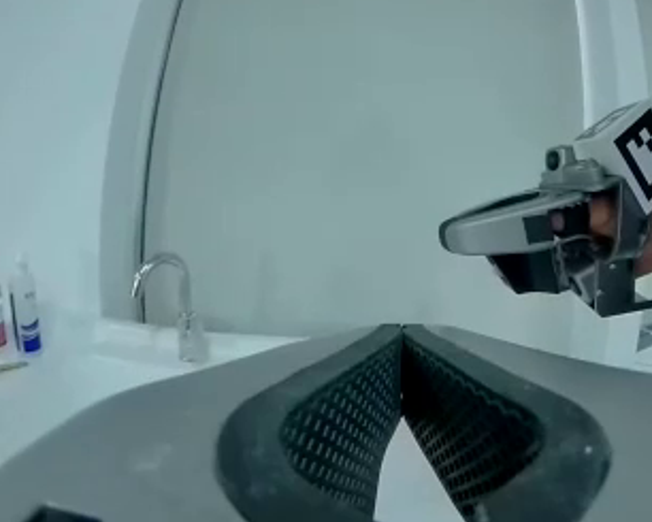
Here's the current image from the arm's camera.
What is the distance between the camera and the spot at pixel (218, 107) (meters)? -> about 0.869 m
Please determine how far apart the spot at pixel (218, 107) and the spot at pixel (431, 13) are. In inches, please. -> about 29.7 in
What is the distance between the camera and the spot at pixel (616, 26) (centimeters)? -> about 67.6 cm
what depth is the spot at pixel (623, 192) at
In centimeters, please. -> about 16.8 cm
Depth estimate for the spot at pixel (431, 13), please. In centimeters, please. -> about 80.8 cm
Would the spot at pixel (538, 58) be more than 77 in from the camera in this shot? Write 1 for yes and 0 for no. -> 0
